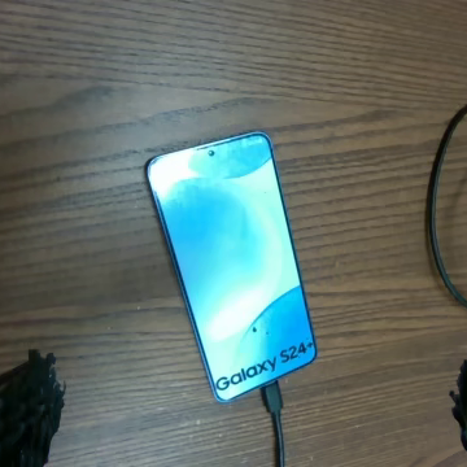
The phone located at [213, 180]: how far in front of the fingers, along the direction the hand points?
About 16.1 cm.
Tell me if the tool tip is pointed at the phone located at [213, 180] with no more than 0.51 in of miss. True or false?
False.
